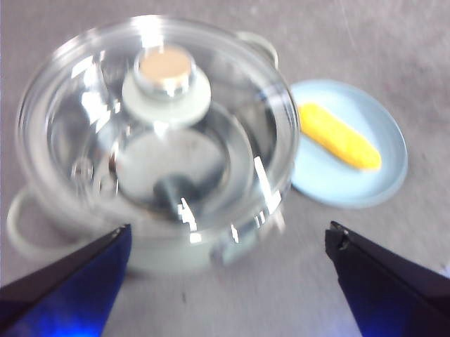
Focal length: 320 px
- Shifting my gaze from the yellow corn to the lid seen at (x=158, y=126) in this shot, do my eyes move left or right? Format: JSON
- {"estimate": "left"}
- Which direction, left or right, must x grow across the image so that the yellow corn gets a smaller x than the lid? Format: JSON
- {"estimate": "left"}
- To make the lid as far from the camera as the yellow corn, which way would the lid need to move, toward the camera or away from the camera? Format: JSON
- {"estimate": "away from the camera"}
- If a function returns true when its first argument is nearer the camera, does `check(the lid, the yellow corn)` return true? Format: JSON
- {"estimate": "yes"}
